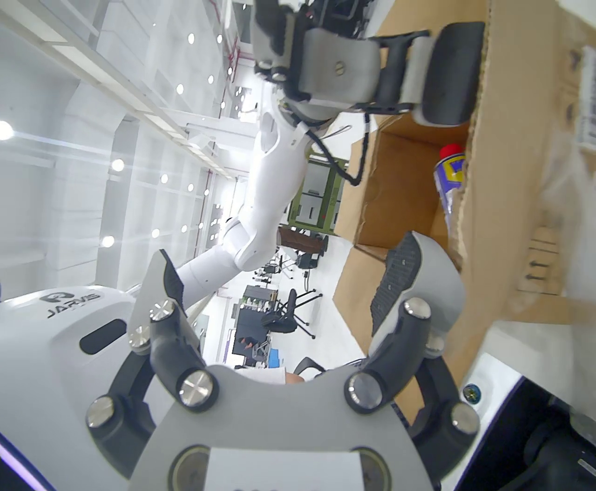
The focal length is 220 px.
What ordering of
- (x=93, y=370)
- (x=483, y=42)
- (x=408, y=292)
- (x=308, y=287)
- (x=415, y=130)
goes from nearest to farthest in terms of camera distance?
(x=408, y=292) → (x=483, y=42) → (x=93, y=370) → (x=415, y=130) → (x=308, y=287)

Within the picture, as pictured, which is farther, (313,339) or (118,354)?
(313,339)

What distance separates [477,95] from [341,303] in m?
0.375

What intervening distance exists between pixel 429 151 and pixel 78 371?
2.032 ft

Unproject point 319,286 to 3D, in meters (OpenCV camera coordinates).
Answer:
(0.412, 0.733, 3.193)

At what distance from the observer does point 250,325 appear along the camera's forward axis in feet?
12.752

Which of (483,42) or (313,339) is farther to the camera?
(313,339)

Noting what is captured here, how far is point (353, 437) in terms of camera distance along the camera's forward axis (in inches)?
1.96

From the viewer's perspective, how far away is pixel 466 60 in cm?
11.5

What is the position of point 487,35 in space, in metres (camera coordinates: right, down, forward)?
(0.105, -0.105, 0.102)

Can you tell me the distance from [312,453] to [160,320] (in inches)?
2.39

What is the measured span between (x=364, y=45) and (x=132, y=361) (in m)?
0.211

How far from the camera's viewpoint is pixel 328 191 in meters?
1.972

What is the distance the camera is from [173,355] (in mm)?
63

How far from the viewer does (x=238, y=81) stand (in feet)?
20.738

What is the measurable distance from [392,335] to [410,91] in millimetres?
149

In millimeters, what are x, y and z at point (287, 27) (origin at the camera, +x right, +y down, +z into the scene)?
(-1, -121, 123)

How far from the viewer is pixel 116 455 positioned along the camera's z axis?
2.02 inches

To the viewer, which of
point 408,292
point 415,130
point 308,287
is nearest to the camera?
point 408,292

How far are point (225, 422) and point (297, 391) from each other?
19 millimetres

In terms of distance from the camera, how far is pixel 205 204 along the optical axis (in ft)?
22.197

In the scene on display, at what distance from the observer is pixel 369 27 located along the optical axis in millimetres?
2856

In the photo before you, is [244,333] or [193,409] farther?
[244,333]
